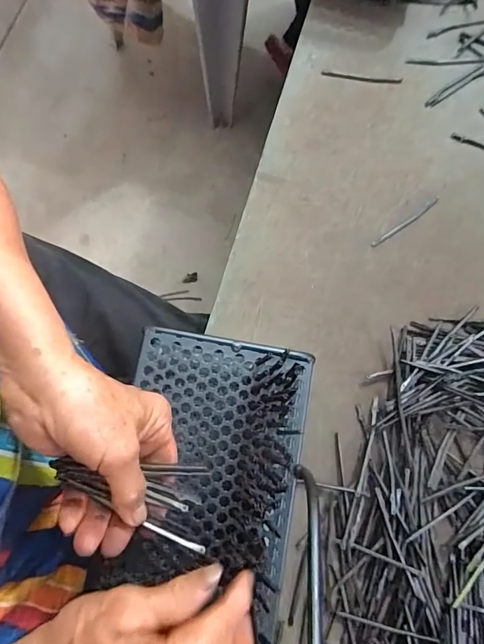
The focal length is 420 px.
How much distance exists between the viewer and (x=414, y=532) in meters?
0.383

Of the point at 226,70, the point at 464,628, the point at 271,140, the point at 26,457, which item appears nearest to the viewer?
the point at 26,457

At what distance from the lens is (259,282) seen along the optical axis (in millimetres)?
447

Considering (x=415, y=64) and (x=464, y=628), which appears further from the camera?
(x=415, y=64)

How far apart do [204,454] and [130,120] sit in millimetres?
1088

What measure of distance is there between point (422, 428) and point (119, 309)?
1.065 feet

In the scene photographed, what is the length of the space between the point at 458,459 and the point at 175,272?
0.735 meters

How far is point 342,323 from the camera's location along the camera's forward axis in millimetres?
443

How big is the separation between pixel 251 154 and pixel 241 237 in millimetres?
725

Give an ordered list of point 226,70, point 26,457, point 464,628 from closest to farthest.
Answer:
point 26,457 < point 464,628 < point 226,70

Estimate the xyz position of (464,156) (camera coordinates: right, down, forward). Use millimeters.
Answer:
(262, -196, 496)

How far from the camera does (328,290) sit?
0.450 meters

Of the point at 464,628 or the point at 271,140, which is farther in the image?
the point at 271,140

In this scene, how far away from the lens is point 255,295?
445 millimetres

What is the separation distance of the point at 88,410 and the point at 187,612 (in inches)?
4.81

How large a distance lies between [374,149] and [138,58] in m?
1.001

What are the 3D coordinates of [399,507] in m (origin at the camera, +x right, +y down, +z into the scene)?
(0.148, 0.174, 0.394)

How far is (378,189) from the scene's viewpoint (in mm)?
483

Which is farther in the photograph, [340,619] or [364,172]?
[364,172]

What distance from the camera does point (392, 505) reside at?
38.7 centimetres

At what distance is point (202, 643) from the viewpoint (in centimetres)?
21.6

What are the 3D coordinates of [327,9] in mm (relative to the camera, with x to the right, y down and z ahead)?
(105, -383, 514)

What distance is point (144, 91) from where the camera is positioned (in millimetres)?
1173
